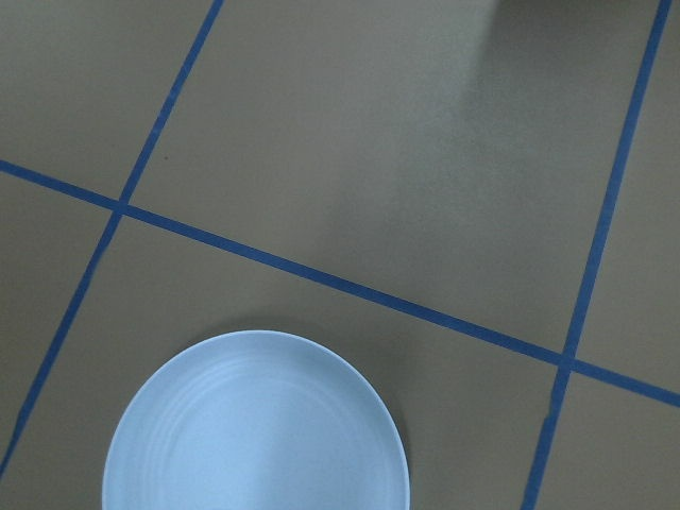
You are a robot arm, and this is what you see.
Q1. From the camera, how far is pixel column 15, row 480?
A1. Around 403mm.

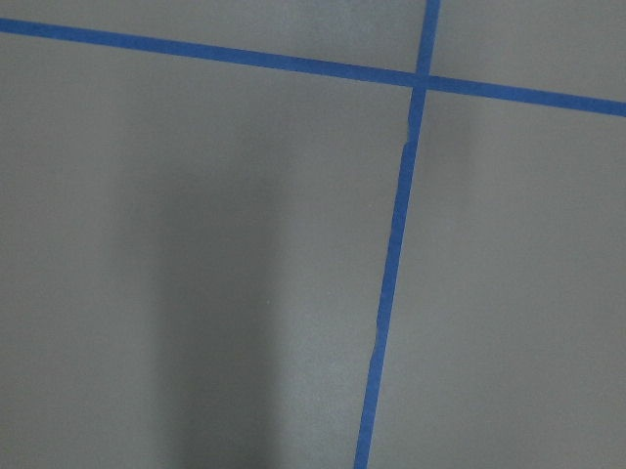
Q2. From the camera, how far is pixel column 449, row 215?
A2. Around 333mm.

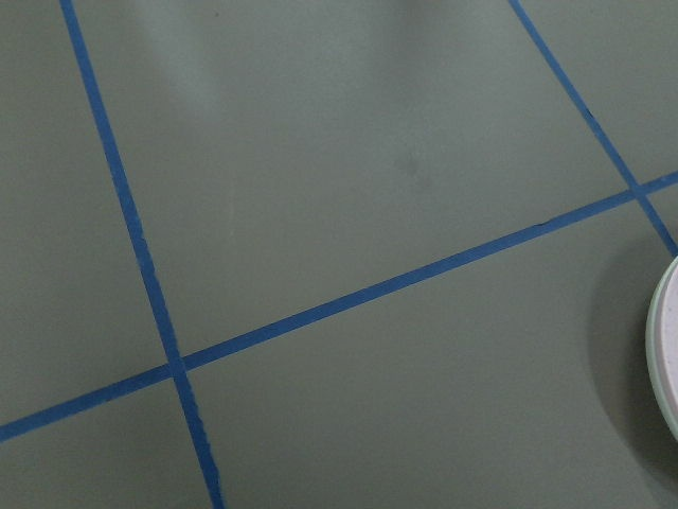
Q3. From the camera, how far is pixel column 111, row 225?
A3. Around 367mm.

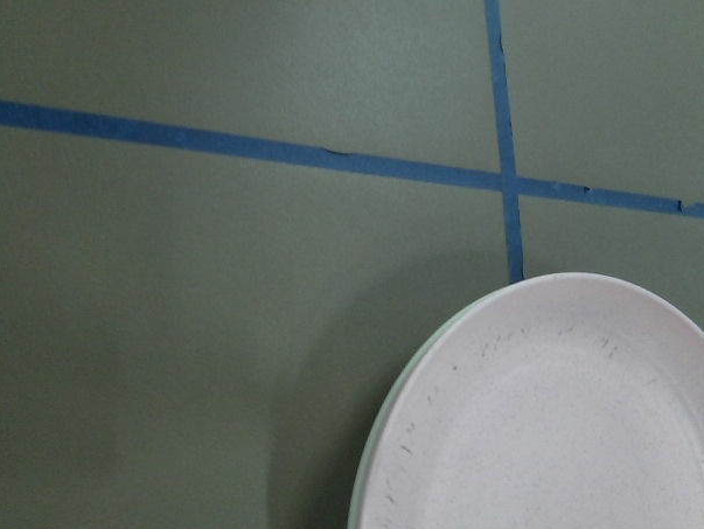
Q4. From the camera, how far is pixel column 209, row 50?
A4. Around 240mm.

